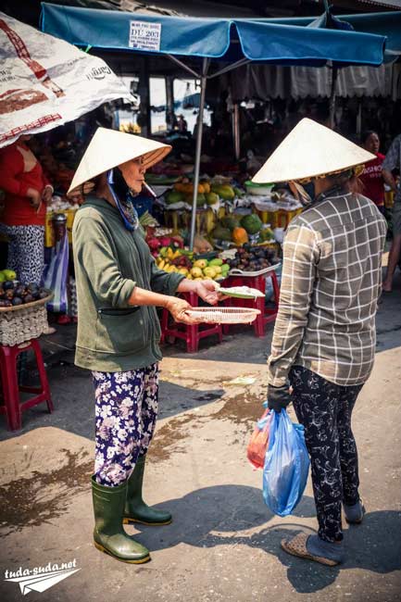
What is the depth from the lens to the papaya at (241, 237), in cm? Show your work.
Edges: (240, 226), (240, 246)
Real span across the line of sight ≈ 25.7 cm
Apparent span = 246 − 226 = 20 px
Focal length ≈ 640 px
Distance from the camera = focal length × real span / apparent span = 640 × 25.7 / 20 = 822.4 cm
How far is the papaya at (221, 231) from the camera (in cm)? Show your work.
Edges: (211, 232), (231, 232)
Real span across the line of sight ≈ 26.2 cm
Apparent span = 231 − 211 = 20 px
Distance from the camera = focal length × real span / apparent span = 640 × 26.2 / 20 = 838.4 cm
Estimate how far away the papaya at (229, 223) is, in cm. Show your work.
Edges: (225, 215), (236, 226)
Real span across the line of sight ≈ 21.3 cm
Apparent span = √((236 − 225)² + (226 − 215)²) = 16 px
Distance from the camera = focal length × real span / apparent span = 640 × 21.3 / 16 = 852.0 cm
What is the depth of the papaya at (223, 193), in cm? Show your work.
Edges: (212, 191), (234, 191)
Real span across the line of sight ≈ 30.3 cm
Apparent span = 234 − 212 = 22 px
Distance from the camera = focal length × real span / apparent span = 640 × 30.3 / 22 = 881.5 cm
